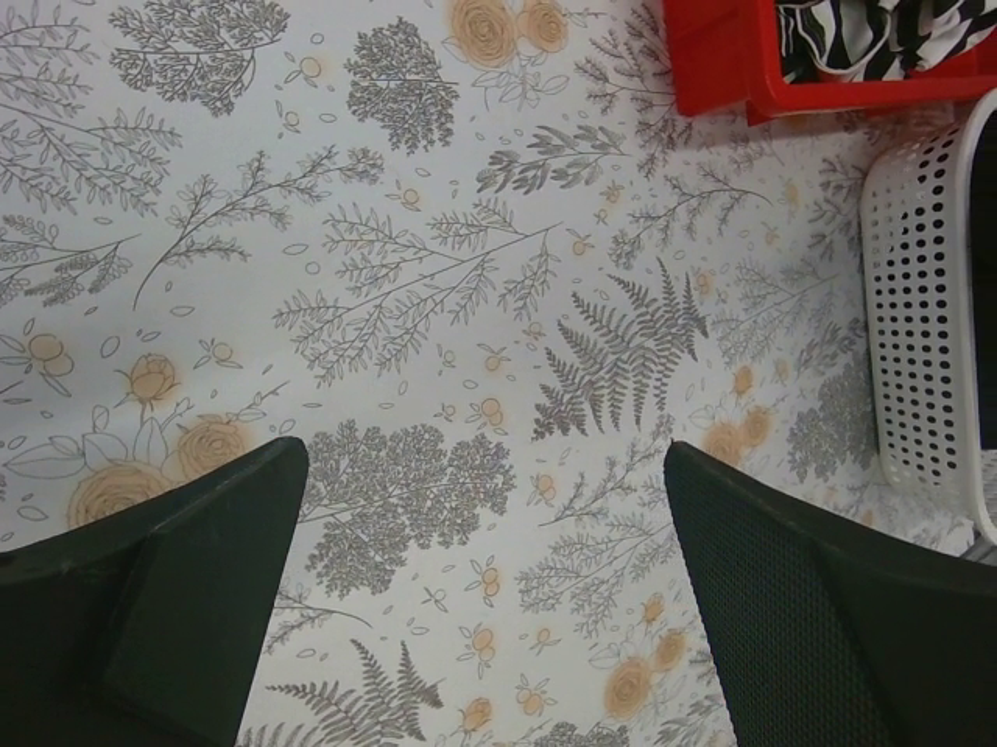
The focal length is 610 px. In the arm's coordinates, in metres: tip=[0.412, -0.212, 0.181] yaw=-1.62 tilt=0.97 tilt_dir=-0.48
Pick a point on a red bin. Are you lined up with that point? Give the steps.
Red bin: at (722, 39)
Spot straight below the gripper: (306, 409)
Error right in the picture ≈ 0.213 m
Error up in the picture ≈ 0.204 m
Picture right, in the arm's axes = (cos(yaw), sin(yaw)) = (cos(-1.62), sin(-1.62)) = (-0.049, -0.999)
Picture up, in the arm's axes = (-sin(yaw), cos(yaw)) = (0.999, -0.049)
Move = error right × picture right + error up × picture up = 0.213 × (-0.049, -0.999) + 0.204 × (0.999, -0.049) = (0.193, -0.223) m
Target = tip + move = (0.412, -0.212) + (0.193, -0.223) = (0.605, -0.435) m
Distance to move = √(0.193² + (-0.223)²) = 0.295 m
Lined up (within 0.02 m)? 0.295 ≥ 0.02, so no
